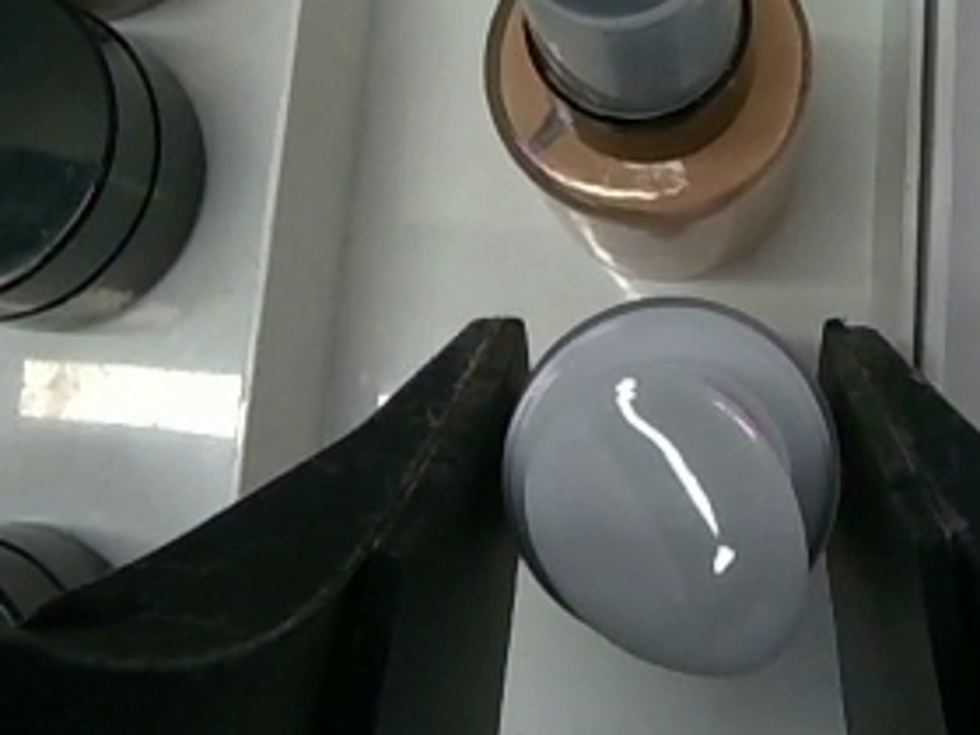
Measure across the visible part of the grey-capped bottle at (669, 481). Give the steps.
True size ≈ 2.9 cm
Endpoints: (616, 642), (727, 310)
Apparent size = √((727 − 616)² + (642 − 310)²) = 350 px
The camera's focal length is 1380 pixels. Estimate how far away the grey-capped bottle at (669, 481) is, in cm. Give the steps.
Depth = focal length × true size ÷ apparent size = 1380 × 2.9 ÷ 350 = 11.4 cm
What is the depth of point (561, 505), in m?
0.111
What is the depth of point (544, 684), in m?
0.189
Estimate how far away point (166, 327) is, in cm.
20.1
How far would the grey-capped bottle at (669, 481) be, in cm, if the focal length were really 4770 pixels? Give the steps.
Depth = focal length × true size ÷ apparent size = 4770 × 2.9 ÷ 350 = 39.5 cm
